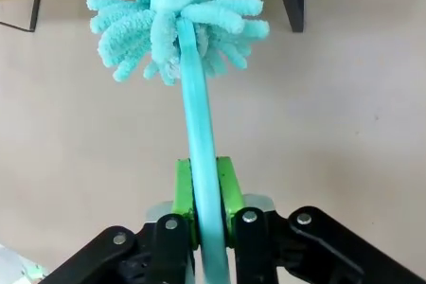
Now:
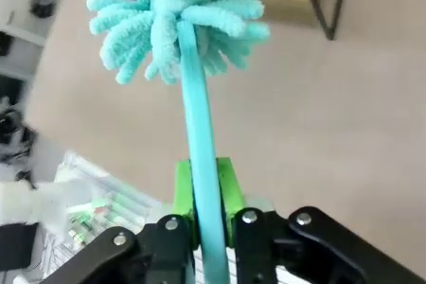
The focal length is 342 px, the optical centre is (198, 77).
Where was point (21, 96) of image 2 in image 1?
out of view
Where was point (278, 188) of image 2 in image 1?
hidden
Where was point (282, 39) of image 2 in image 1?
hidden
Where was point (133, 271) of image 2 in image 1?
on the gripper
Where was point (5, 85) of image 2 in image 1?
out of view
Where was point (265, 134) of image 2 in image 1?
hidden
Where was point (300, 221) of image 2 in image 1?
on the gripper
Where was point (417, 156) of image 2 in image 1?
out of view
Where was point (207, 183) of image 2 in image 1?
moved
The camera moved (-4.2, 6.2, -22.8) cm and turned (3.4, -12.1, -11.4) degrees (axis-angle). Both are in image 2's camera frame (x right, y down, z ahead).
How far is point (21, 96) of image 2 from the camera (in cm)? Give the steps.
In image 1: out of view, so can't triangulate
Estimated depth ≈ 251.5 cm
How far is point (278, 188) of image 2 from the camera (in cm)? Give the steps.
In image 1: hidden, so can't triangulate
Estimated depth ≈ 55.0 cm
